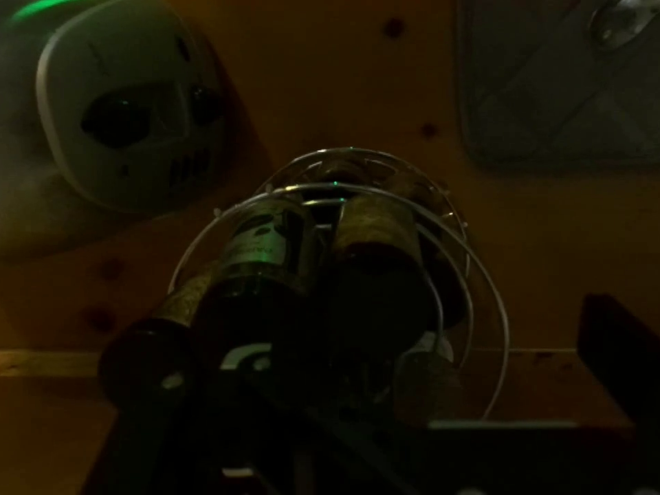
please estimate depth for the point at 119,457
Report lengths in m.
It's 0.088 metres away.

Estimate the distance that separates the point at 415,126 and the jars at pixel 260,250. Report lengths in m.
Straight line: 0.246 metres.

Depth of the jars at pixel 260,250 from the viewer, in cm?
Somewhere near 17.3 centimetres.

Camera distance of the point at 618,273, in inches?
It's 16.1 inches away.

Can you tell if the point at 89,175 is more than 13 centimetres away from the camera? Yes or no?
yes

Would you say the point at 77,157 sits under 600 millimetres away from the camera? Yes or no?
yes

